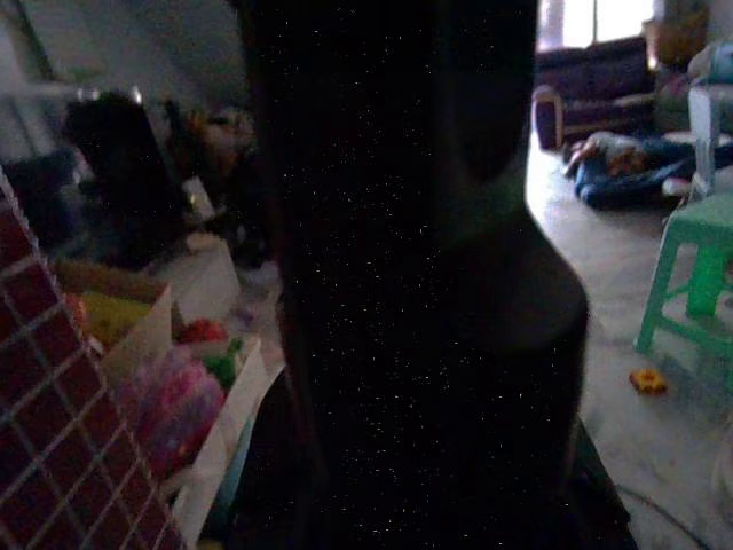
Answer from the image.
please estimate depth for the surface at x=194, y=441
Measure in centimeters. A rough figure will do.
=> Its depth is about 75 centimeters.
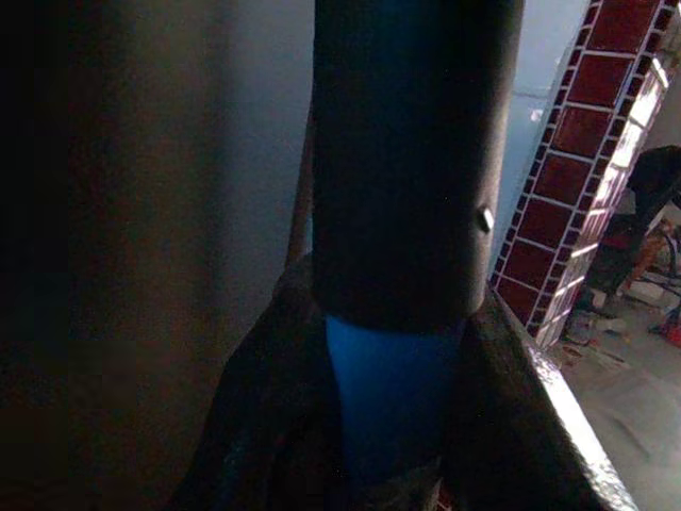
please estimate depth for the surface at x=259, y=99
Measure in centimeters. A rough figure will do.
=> Its depth is about 53 centimeters.
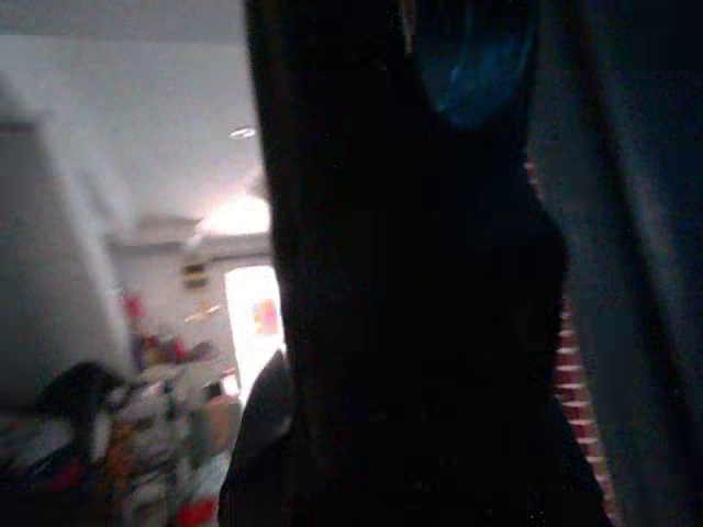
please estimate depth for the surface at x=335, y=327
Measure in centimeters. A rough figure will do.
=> Its depth is about 6 centimeters.
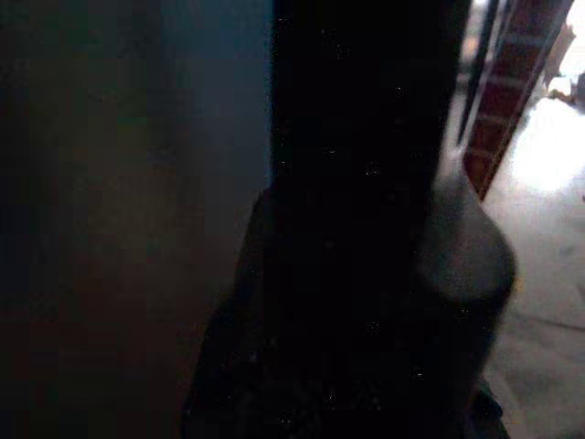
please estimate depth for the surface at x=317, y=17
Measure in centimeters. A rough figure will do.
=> Its depth is about 5 centimeters.
